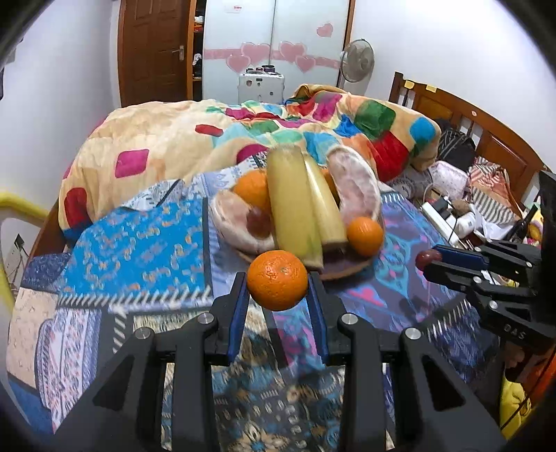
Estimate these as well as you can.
> how far is it the spot at pixel (x=384, y=323) to the fruit plate at (x=348, y=273)
[1] 5.9 cm
[2] 3.6 cm
1
> The spot at pixel (x=122, y=325) or the spot at pixel (x=104, y=157), farther from camera?
[1] the spot at pixel (x=122, y=325)
[2] the spot at pixel (x=104, y=157)
2
> How far away does the fruit plate at (x=348, y=273) sit from the point where this was shot?
[1] 8.0 cm
[2] 17.1 cm
[3] 36.8 cm
[4] 79.0 cm
2
